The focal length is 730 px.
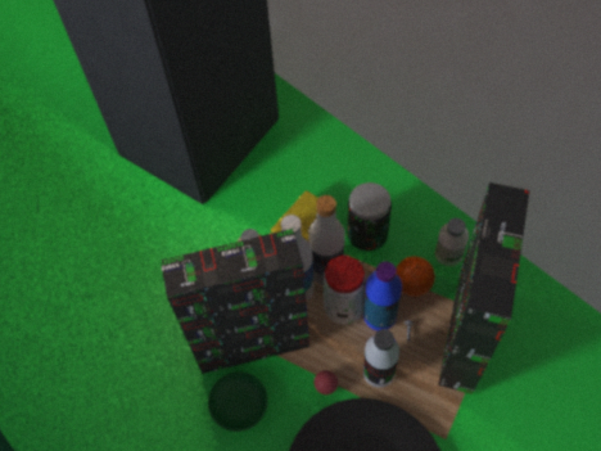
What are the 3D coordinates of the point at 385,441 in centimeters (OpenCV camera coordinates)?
(13.5, 34.2, 117.4)

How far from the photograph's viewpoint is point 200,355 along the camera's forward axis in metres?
1.173

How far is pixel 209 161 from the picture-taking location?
1348 millimetres

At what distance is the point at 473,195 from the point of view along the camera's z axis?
2.147m

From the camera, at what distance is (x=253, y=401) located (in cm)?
121.4

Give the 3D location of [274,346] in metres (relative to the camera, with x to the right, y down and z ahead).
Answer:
(-0.044, 0.201, 1.217)

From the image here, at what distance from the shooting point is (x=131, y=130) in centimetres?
134.5

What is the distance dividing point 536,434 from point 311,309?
41.3cm

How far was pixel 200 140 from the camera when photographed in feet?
4.204

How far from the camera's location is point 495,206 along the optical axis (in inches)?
40.52

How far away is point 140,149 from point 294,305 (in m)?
0.497

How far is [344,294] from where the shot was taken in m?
1.179

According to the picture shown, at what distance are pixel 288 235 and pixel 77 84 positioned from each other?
821mm

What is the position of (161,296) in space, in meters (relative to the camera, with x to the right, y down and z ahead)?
(-0.255, 0.129, 1.323)

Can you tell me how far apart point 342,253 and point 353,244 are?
4.25 inches

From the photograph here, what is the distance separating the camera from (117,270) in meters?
1.353

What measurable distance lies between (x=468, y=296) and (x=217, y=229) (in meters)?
0.568
